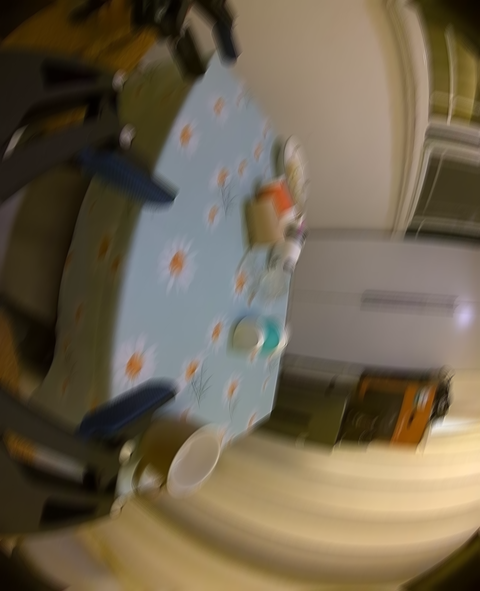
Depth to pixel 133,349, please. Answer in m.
approximately 0.223m

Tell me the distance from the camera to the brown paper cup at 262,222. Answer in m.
approximately 0.395m

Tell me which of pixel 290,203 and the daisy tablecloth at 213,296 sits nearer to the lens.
the daisy tablecloth at 213,296

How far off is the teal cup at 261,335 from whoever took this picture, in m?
approximately 0.375m

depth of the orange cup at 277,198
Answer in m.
approximately 0.423m

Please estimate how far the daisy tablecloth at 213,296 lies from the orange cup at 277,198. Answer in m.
approximately 0.241m

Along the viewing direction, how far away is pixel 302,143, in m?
approximately 0.827m

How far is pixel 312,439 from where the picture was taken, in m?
approximately 1.021m

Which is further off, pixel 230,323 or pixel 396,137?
pixel 396,137

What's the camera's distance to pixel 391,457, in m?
approximately 0.791m

